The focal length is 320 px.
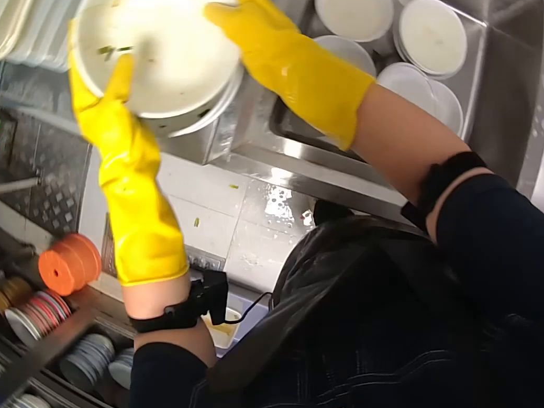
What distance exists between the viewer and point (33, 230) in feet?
5.156

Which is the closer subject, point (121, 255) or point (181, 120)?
point (121, 255)

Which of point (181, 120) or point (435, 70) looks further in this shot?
point (435, 70)

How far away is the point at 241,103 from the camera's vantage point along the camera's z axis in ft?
1.654

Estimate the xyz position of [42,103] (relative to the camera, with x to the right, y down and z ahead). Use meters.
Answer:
(-0.472, -0.189, 0.514)

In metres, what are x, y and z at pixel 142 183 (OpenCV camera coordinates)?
(-0.128, -0.018, 0.302)

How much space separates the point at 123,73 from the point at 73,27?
81mm

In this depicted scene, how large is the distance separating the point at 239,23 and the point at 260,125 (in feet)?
0.741

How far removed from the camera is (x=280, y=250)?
1.460 m

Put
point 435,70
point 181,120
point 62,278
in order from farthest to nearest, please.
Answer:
point 62,278
point 435,70
point 181,120

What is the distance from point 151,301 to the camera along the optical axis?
0.325 meters

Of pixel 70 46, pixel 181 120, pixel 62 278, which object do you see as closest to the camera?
pixel 70 46

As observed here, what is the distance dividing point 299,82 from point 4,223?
2.165m

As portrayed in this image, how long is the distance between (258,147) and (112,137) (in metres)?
0.276

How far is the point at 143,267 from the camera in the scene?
1.026 feet

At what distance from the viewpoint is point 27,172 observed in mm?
1484

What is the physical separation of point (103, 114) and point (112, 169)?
5.6 centimetres

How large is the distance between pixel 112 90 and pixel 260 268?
125.3 centimetres

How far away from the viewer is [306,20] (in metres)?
0.711

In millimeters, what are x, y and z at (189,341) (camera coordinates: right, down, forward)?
(-90, 156, 329)

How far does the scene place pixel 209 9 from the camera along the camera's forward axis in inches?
12.48

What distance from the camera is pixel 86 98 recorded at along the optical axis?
0.278 m
